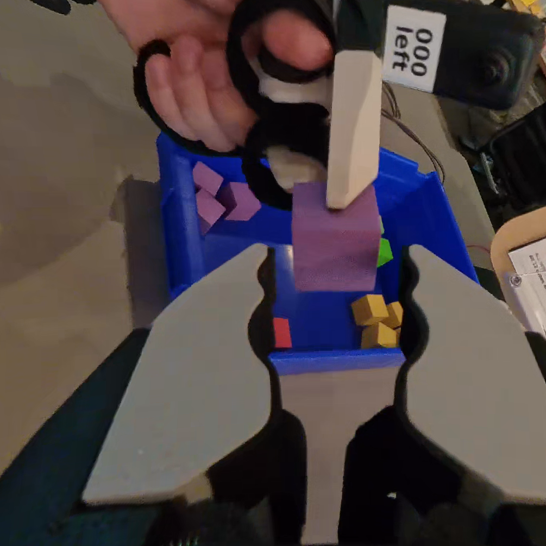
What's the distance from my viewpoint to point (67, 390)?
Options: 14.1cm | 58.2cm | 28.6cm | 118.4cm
28.6cm
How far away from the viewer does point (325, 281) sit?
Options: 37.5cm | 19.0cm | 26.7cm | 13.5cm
13.5cm
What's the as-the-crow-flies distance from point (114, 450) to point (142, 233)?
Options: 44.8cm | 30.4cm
30.4cm
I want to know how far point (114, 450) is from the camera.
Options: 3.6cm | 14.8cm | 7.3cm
7.3cm
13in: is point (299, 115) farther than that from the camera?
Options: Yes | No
No
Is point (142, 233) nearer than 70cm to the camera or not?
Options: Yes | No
Yes
